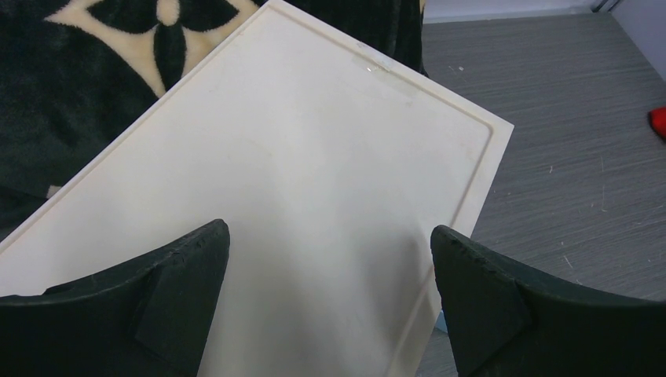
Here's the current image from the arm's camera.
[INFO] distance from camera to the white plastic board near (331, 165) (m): 0.171
